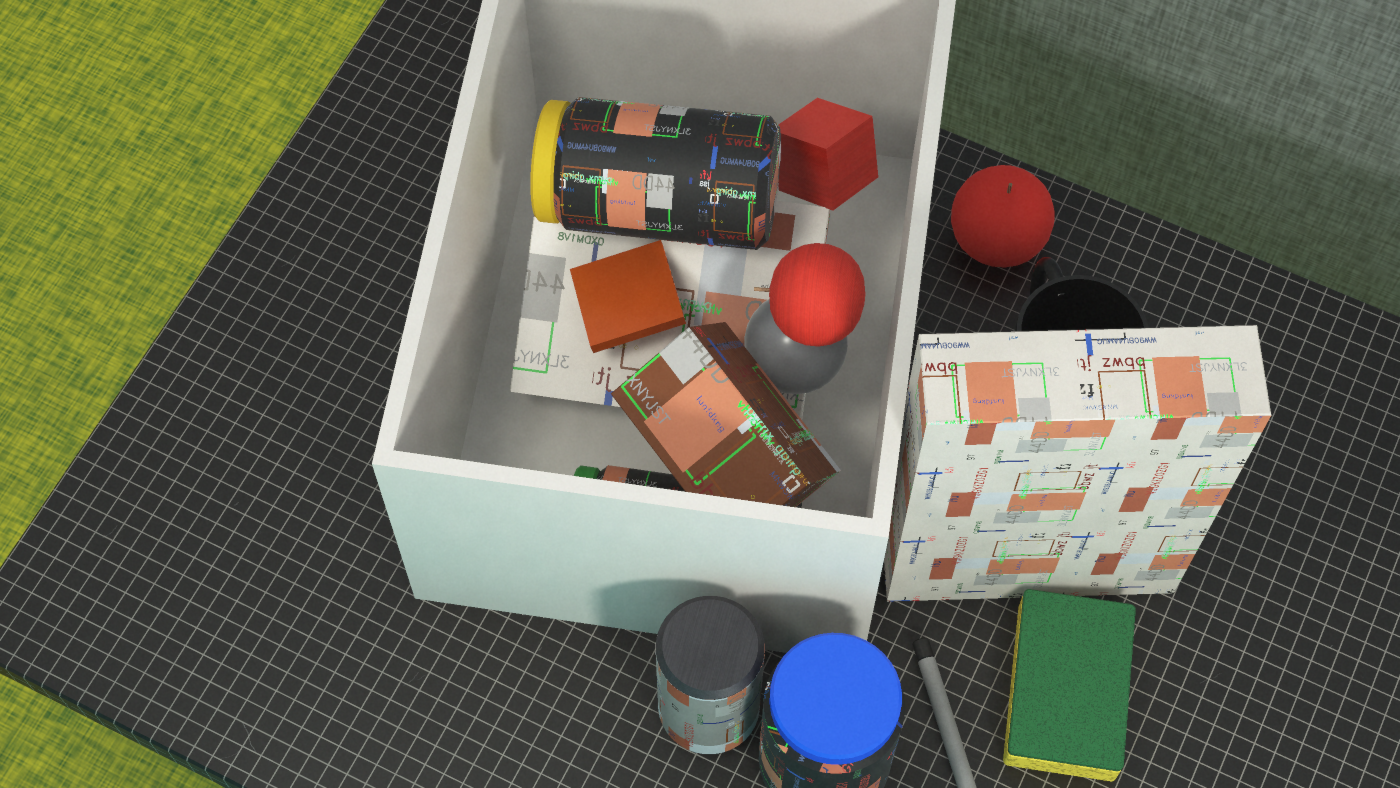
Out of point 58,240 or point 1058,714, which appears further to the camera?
point 58,240

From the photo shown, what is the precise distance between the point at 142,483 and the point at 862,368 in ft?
1.646

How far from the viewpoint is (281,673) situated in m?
1.456

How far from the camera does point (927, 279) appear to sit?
1.586m

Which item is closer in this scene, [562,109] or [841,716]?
[841,716]

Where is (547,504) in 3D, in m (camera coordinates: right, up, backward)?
(-0.089, -0.064, -1.296)

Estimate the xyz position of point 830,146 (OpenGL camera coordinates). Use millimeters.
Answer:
(84, 160, -1436)

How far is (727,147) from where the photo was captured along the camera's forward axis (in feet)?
4.536

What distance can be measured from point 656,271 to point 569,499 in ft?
0.740

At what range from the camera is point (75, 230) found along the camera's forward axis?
2388mm

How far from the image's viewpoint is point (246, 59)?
2.485m

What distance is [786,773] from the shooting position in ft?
4.413

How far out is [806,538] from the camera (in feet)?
4.205

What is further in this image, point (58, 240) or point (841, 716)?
point (58, 240)

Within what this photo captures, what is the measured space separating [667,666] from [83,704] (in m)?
0.401

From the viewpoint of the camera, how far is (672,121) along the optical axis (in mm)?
1396

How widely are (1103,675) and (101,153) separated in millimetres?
1429
